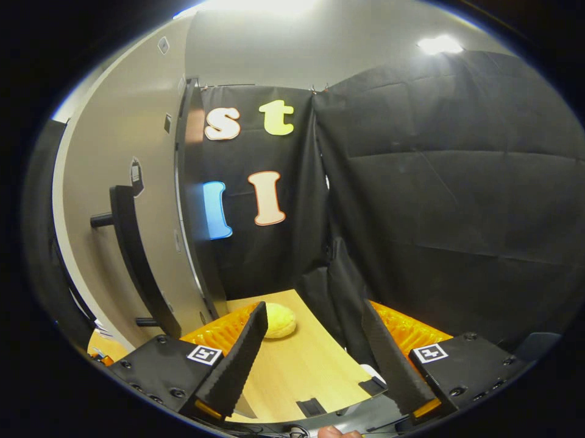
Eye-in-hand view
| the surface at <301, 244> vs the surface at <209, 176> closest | The surface at <209, 176>. |
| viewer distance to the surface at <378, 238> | 793 mm. |
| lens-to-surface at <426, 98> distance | 477 mm. |
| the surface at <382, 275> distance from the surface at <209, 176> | 987 mm. |
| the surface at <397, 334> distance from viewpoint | 83 mm. |
